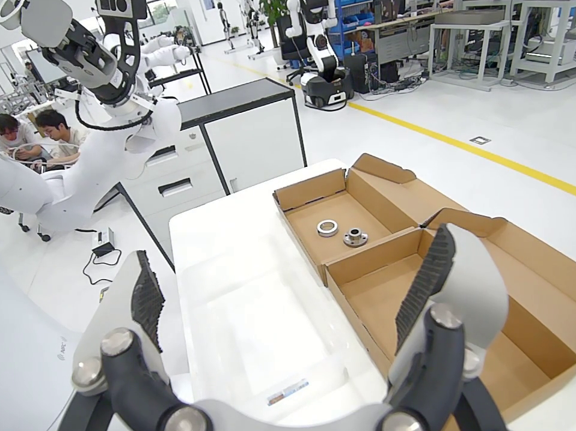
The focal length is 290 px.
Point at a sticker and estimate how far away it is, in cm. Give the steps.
Pixel: (302, 384)
Endpoints: (267, 402), (308, 381)
Apparent size = sqrt((308 - 267)**2 + (402 - 381)**2) = 46 px
Physical size ~ 6.8 cm
Distance = focal length * physical size / apparent size = 290 * 6.8 / 46 = 42.9 cm
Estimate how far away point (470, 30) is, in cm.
382.2
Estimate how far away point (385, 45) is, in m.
3.67
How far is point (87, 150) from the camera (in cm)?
51.3
